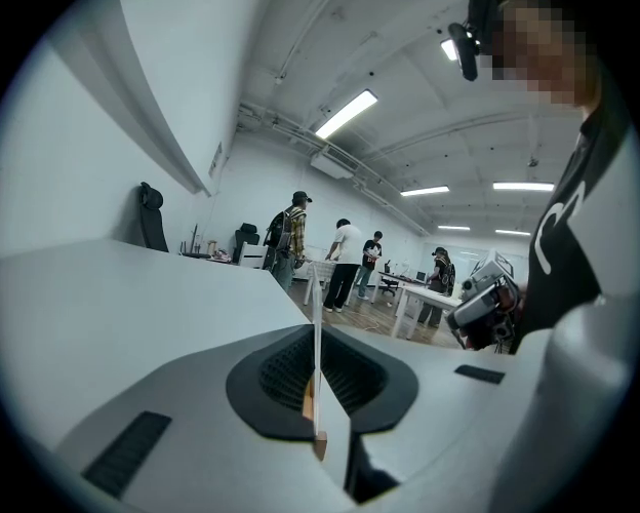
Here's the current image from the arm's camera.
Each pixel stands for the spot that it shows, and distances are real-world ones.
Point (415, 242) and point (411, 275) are 3.6 metres apart.
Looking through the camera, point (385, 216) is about 4.5 metres away.
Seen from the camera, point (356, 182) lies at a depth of 3.4 metres.
